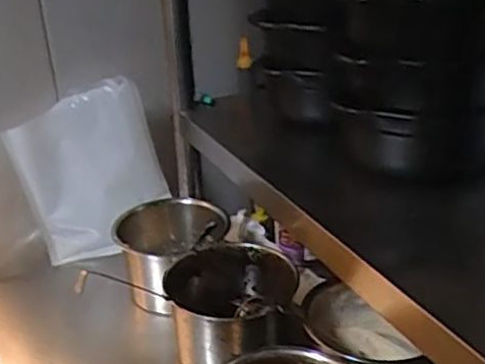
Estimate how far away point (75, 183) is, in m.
0.93
